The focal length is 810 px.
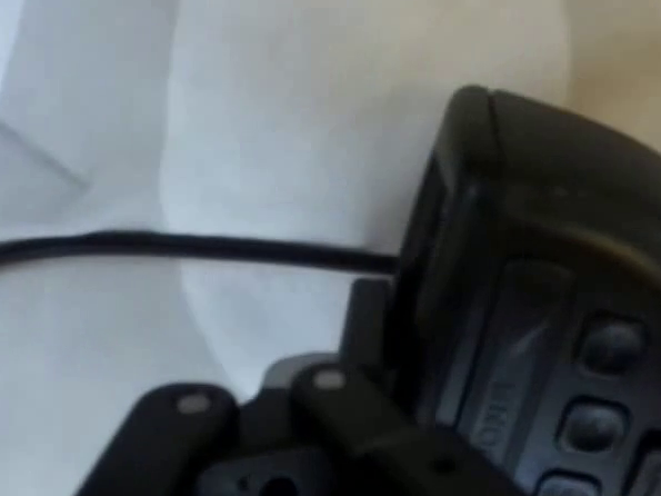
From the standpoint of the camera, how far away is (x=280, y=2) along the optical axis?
0.170 meters

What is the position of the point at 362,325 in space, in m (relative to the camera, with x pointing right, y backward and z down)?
(0.006, -0.139, 0.013)

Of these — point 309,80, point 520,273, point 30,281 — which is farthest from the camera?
point 30,281

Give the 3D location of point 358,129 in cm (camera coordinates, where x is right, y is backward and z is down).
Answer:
(0.6, -17.5, -2.6)

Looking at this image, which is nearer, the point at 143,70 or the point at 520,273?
the point at 520,273

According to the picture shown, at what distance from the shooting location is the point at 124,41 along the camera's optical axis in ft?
0.582

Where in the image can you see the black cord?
(222, 249)

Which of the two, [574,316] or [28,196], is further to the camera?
[28,196]

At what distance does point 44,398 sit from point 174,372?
3.2 cm

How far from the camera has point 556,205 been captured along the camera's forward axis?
120 millimetres

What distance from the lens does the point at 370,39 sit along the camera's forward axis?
0.170 meters

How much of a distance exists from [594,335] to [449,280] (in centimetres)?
2.4

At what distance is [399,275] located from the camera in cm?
14.6

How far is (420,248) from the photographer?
0.453 ft

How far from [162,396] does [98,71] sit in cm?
9.1

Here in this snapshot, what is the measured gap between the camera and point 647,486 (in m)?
0.129

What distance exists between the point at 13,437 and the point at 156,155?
8.0 cm

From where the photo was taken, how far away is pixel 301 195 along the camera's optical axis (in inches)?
7.07
